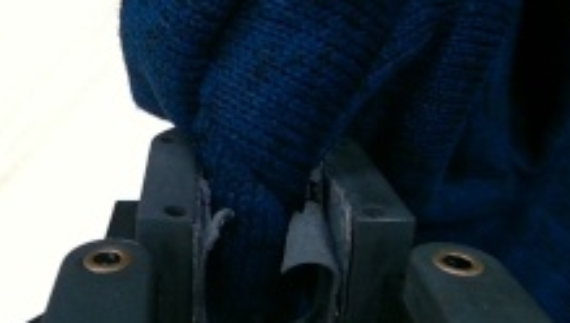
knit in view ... yes
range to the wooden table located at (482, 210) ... not in the image
